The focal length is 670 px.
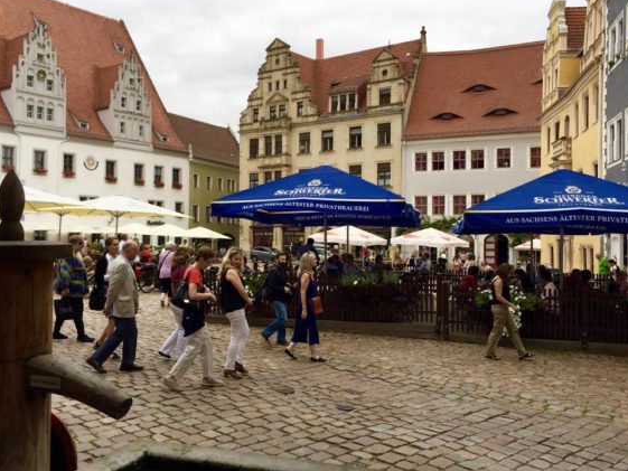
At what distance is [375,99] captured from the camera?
5297cm

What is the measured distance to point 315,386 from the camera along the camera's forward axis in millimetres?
8358

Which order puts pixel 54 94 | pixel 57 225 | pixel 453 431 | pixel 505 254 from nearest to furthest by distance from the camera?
pixel 453 431 < pixel 505 254 < pixel 57 225 < pixel 54 94

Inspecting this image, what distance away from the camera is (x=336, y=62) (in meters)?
58.7

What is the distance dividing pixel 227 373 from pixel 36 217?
2587 cm

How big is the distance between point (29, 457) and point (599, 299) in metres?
10.9

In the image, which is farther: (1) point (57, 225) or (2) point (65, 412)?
(1) point (57, 225)

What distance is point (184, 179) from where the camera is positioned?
2253 inches

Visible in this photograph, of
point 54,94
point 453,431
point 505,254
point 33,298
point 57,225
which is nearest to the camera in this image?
point 33,298

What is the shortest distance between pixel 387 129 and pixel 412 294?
4029cm

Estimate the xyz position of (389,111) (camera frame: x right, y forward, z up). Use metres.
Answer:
(5.77, 52.13, 9.57)

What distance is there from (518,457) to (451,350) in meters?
5.94

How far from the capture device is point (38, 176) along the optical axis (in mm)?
45579

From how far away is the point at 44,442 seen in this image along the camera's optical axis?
2846 mm

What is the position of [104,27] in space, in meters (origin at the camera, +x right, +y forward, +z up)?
(-17.42, 55.93, 17.32)

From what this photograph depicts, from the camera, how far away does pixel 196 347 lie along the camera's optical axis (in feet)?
26.5

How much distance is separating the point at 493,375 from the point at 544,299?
3.30 meters

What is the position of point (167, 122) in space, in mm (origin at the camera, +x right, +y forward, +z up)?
(-12435, 57035, 9585)

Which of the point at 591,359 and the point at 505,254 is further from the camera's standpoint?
the point at 505,254

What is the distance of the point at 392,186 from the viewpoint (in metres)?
51.9

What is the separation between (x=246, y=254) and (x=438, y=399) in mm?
47374

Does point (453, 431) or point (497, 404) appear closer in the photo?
point (453, 431)

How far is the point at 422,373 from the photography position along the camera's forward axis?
30.9ft
